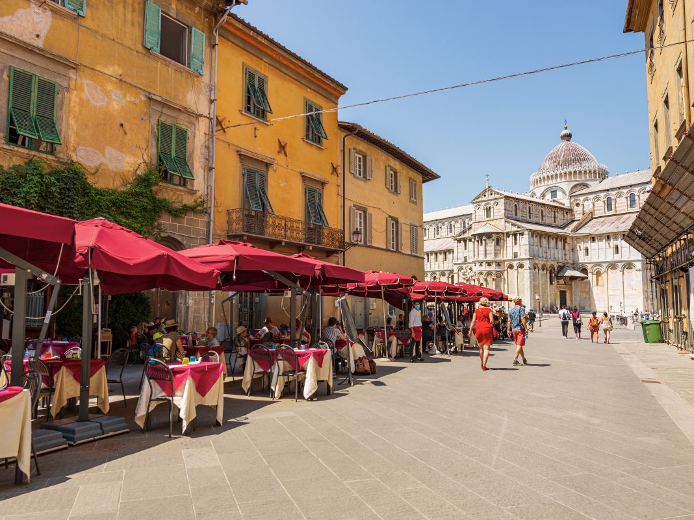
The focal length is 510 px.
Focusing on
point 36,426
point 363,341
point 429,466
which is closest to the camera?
point 429,466

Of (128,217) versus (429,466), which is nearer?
(429,466)

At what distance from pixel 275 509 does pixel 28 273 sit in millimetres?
3619

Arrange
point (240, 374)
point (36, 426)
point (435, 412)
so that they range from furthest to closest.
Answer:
point (240, 374) → point (435, 412) → point (36, 426)

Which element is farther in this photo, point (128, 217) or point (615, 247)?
point (615, 247)

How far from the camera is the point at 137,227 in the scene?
13.6 meters

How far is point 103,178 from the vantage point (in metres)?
13.2

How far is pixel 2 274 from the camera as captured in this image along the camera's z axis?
5519 mm

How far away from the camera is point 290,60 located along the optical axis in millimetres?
19702

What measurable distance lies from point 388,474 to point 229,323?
1271 cm

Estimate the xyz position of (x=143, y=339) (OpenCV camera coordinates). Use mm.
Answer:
(-4898, 1904, 12236)

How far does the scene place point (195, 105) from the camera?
15.8m

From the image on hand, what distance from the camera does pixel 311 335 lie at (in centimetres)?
1039

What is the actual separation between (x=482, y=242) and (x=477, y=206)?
6373 millimetres

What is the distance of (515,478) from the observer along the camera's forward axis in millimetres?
4620

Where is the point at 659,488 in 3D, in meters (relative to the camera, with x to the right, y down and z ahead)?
(2.63, 1.92, 4.39)

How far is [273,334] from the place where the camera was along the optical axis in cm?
1262

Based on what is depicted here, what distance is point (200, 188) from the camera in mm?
15924

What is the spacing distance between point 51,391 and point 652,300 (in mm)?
71709

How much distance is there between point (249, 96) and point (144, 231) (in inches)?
267

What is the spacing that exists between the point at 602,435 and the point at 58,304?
12079 millimetres

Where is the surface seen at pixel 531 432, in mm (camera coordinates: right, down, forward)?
(2234, 2099, 6299)
